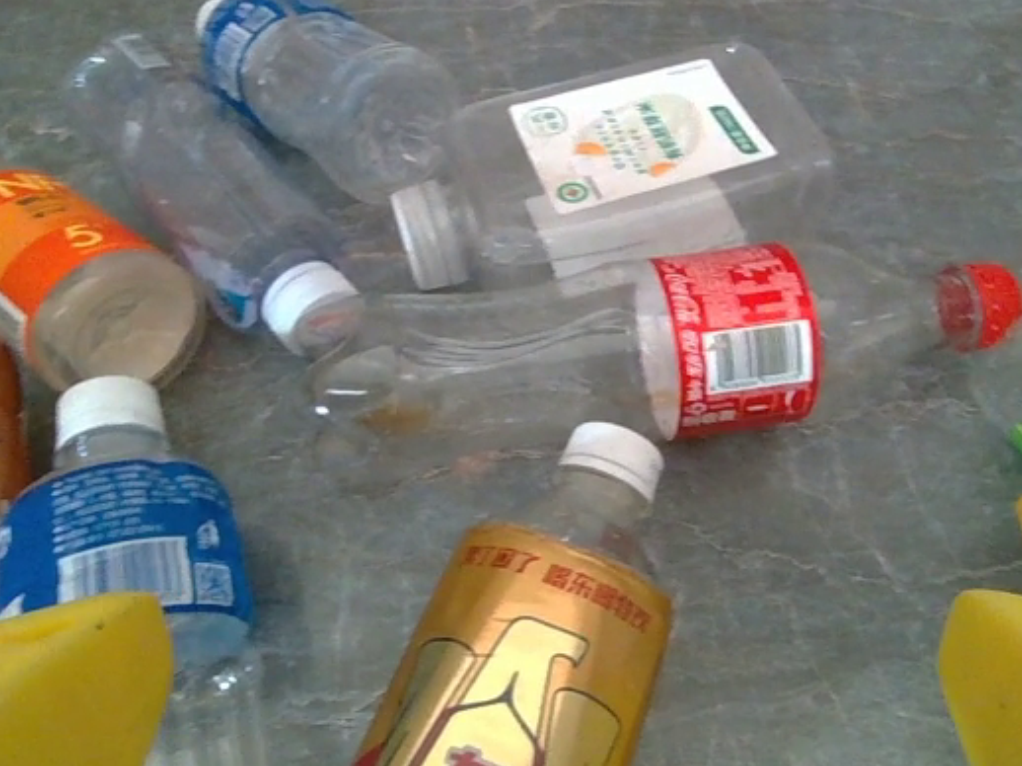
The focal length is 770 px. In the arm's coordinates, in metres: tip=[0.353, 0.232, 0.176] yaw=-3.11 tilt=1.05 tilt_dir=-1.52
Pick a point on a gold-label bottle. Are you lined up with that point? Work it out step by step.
Gold-label bottle: at (494, 747)
Where the gripper would land if it went straight down: (572, 734)
Offset right in the image ~ -0.017 m
Offset up in the image ~ -0.002 m
Image right, in the arm's axes = (cos(yaw), sin(yaw)) = (cos(-3.11), sin(-3.11)) = (-1.000, -0.032)
Image up, in the arm's axes = (-sin(yaw), cos(yaw)) = (0.032, -1.000)
Move = offset right * image right + offset up * image up = -0.017 * (-1.000, -0.032) + (-0.002) * (0.032, -1.000) = (0.017, 0.003) m
Goal = tip + move = (0.353, 0.232) + (0.017, 0.003) = (0.370, 0.235) m
Distance to move = sqrt(0.017**2 + 0.003**2) = 0.017 m
Lined up (within 0.02 m)? 0.017 < 0.02, so yes
